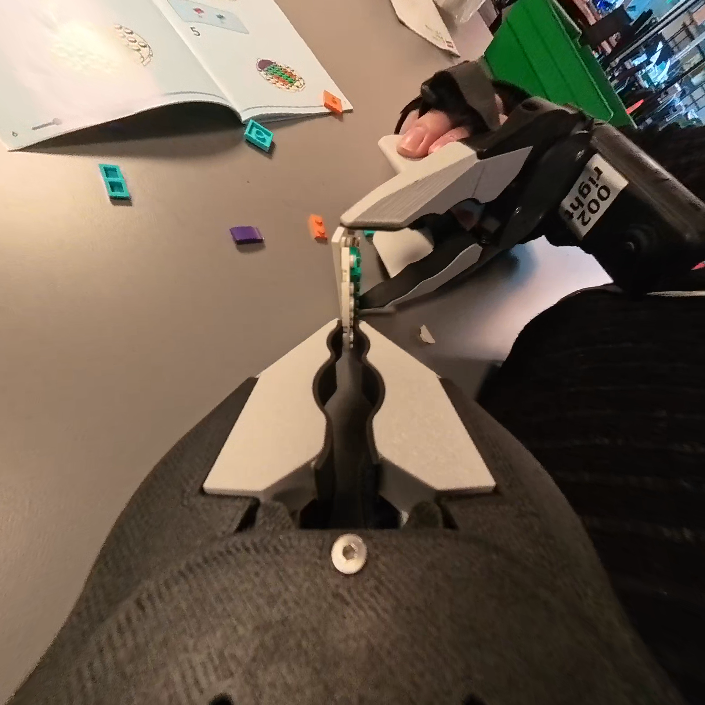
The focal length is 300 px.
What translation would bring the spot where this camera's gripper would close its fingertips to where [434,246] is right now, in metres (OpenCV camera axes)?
(0.056, -0.057, 0.050)

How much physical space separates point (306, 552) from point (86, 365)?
0.120 metres

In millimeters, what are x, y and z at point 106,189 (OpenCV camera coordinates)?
(-115, -76, 138)

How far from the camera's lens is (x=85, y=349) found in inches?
4.62

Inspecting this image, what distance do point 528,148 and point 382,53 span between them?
312 mm

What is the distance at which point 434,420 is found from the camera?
0.081 meters

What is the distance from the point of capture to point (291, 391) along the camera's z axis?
9.0 cm

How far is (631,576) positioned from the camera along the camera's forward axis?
0.090m

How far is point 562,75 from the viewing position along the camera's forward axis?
459 millimetres

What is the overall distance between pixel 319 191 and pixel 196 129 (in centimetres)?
8.0

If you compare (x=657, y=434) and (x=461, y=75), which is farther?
(x=461, y=75)

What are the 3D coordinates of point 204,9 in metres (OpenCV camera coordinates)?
(-0.102, -0.238, 0.205)

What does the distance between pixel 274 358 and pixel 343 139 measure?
206 mm

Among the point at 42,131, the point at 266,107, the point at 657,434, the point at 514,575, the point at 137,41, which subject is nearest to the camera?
the point at 514,575

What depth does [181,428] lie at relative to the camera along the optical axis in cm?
12.6

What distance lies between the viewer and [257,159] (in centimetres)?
19.3

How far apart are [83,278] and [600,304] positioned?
0.267 meters

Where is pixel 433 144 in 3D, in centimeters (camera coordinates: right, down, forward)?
(4.0, -10.2, 14.6)

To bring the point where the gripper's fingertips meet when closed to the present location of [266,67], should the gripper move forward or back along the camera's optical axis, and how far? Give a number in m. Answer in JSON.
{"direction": "forward", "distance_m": 0.069}

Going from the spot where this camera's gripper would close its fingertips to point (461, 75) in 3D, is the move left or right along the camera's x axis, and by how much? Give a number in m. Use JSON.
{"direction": "right", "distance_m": 0.049}

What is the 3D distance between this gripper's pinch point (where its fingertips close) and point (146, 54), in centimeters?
17.5

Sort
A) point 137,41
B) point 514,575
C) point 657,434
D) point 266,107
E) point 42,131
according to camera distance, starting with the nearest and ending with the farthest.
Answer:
point 514,575 → point 657,434 → point 42,131 → point 137,41 → point 266,107

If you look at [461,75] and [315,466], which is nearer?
[315,466]

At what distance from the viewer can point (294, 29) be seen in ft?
0.847

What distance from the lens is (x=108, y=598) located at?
4.8 centimetres

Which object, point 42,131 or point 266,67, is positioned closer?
point 42,131

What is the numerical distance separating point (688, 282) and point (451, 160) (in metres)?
0.142
